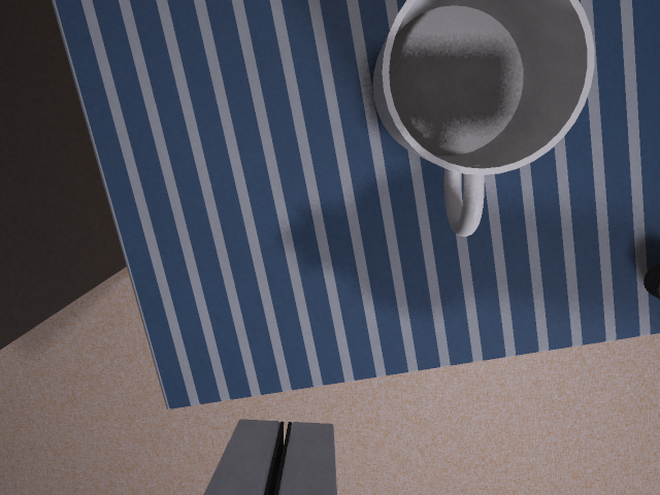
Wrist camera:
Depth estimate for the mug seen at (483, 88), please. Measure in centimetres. about 31.8 cm
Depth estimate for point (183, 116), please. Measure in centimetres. about 33.2 cm
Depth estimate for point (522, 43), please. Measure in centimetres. about 30.3 cm
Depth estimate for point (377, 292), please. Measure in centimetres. about 35.4 cm
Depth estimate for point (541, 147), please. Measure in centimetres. about 24.1 cm
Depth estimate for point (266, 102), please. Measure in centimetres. about 32.8 cm
